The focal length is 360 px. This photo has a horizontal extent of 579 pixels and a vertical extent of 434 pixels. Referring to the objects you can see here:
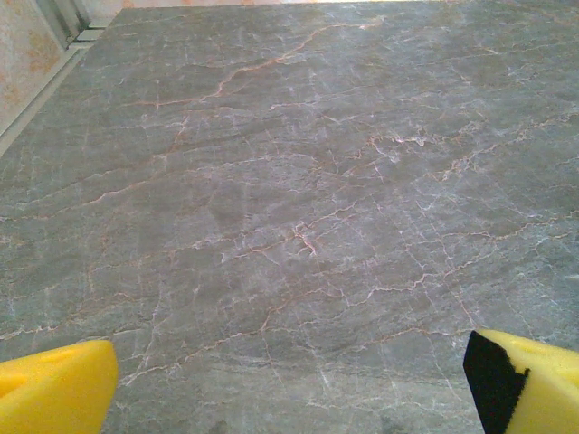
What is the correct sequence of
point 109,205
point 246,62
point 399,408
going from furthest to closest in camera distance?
1. point 246,62
2. point 109,205
3. point 399,408

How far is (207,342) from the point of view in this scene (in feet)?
0.55

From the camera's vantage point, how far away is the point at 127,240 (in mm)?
207

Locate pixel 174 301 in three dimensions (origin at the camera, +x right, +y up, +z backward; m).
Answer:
(-0.057, -0.043, -0.181)

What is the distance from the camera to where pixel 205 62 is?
32.1 cm

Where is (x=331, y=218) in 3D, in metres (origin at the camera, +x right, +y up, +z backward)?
(0.027, 0.000, -0.206)

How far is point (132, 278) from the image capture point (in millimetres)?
191

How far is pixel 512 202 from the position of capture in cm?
20.4

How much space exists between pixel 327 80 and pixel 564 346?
0.23m

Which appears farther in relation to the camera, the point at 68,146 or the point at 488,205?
the point at 68,146

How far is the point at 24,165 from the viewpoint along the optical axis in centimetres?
25.4

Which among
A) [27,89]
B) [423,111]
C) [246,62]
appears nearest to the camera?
[423,111]

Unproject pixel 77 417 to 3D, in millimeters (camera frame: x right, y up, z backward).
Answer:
(-43, -42, -74)

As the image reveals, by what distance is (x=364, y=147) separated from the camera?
23.9cm

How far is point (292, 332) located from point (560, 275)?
0.14m

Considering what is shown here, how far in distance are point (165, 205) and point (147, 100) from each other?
0.393 feet

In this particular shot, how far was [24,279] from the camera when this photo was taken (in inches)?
7.70

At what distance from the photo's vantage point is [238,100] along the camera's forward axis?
281 mm

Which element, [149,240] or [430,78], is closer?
[149,240]

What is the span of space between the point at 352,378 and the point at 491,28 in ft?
1.11

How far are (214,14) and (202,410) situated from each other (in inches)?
15.06

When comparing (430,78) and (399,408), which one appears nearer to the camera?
(399,408)

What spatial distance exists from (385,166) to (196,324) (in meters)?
0.15
